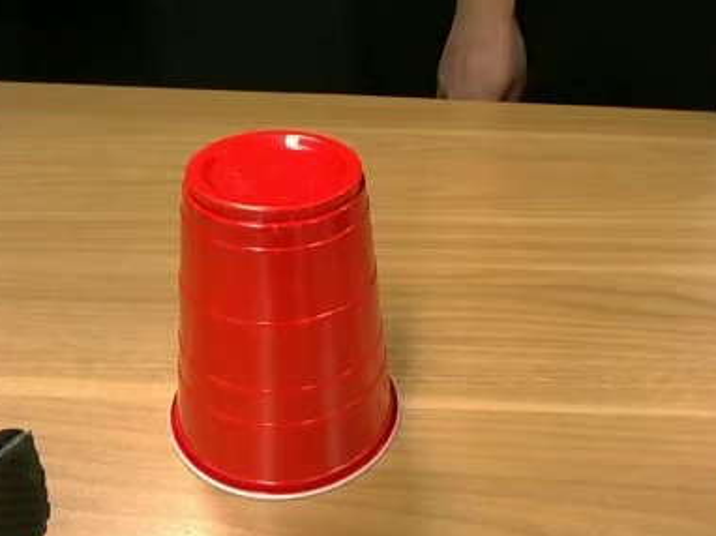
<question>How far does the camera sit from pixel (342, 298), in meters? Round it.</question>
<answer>Approximately 0.25 meters.</answer>
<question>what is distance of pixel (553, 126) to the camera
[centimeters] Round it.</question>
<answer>Roughly 56 centimeters.</answer>
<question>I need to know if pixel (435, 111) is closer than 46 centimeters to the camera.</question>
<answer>No.</answer>
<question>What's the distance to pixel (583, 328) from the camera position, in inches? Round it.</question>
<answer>14 inches, roughly.</answer>
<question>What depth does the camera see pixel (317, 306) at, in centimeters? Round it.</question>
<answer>24 centimeters from the camera.</answer>
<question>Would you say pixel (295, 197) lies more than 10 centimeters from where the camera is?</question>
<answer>Yes.</answer>
